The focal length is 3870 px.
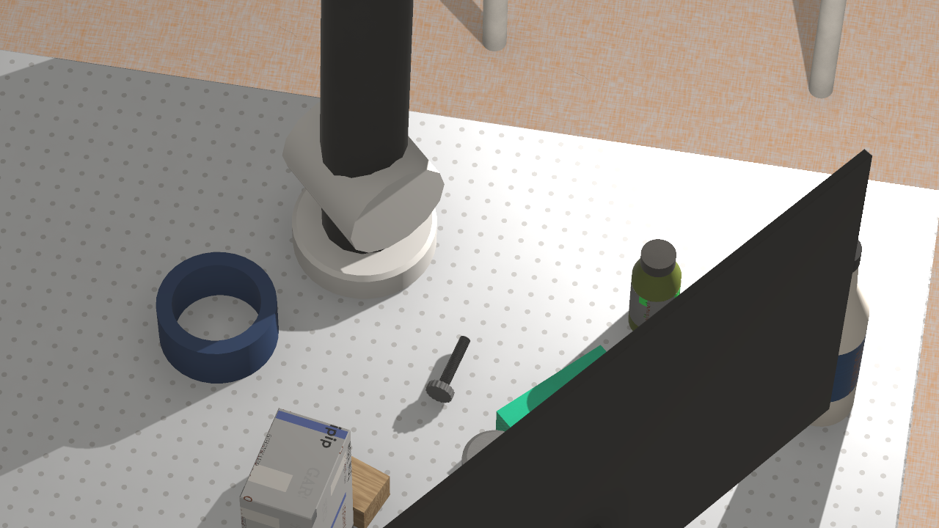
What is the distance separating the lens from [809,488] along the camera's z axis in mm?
3251

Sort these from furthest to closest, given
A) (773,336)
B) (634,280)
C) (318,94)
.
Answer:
1. (318,94)
2. (634,280)
3. (773,336)

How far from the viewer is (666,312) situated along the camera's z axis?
8.999 feet

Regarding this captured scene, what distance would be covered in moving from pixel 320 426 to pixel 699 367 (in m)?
0.366

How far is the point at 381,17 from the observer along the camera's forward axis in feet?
10.037

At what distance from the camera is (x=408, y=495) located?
324.4 cm

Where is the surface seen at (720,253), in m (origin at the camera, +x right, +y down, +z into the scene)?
(0.218, -0.009, 3.379)

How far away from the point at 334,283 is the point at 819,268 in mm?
580

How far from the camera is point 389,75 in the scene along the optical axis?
3.127m

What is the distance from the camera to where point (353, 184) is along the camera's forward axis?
127.42 inches

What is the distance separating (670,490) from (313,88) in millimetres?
1547

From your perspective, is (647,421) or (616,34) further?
(616,34)

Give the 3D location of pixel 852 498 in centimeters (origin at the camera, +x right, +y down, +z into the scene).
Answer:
(32.1, 19.6, 324.7)

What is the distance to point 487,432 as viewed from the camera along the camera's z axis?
3124mm

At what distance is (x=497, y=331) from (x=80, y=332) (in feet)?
1.174

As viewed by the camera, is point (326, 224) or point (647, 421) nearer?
point (647, 421)

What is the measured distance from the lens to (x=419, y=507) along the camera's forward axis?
2.655 metres
